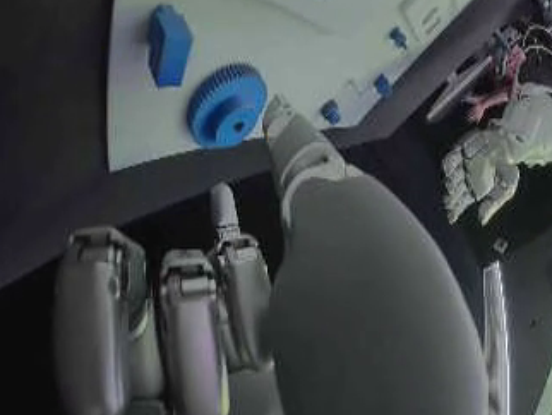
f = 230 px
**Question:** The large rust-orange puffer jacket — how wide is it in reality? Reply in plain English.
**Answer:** No large rust-orange puffer jacket in view, so I can't say.

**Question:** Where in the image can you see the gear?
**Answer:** (x=228, y=102)

